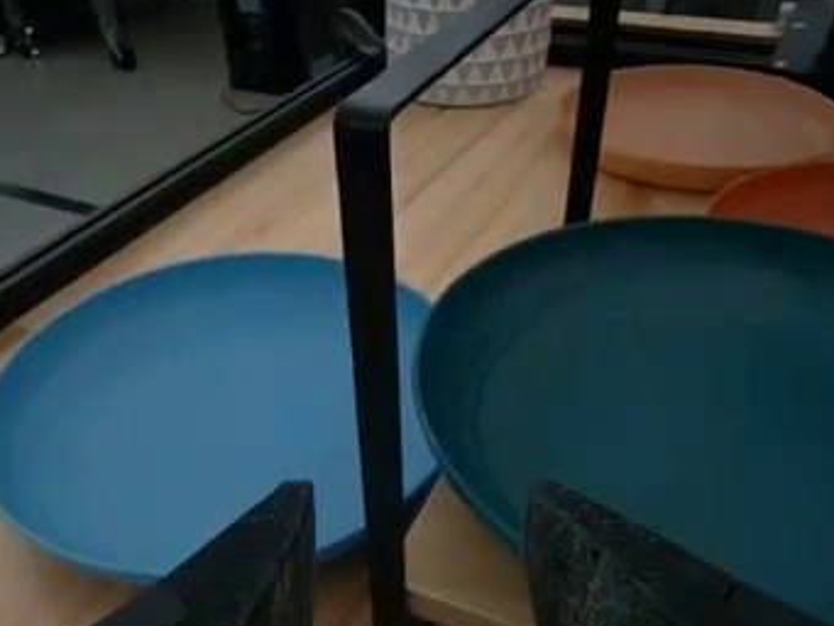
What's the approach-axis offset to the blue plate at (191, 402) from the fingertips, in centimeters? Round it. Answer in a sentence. The approach depth from the fingertips to the blue plate at (191, 402) is about 23 cm.
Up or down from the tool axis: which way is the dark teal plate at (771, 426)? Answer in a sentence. In the gripper's frame, pointing straight at the dark teal plate at (771, 426) requires the gripper to move down.
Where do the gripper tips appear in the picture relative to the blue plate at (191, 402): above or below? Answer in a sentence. In the picture, the gripper tips are below the blue plate at (191, 402).
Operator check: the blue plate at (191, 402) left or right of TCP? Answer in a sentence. From the hand's current position, the blue plate at (191, 402) is to the left.
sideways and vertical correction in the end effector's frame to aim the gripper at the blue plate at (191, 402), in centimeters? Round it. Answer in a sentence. Aligning the claw with the blue plate at (191, 402) in gripper coordinates takes 8 cm to the left and 7 cm down.
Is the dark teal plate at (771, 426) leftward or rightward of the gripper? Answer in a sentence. Compared with the jaws, the dark teal plate at (771, 426) is off to the right.
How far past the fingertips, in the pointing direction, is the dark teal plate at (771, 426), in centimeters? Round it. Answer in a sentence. The axial distance from the jaws to the dark teal plate at (771, 426) is 14 cm.
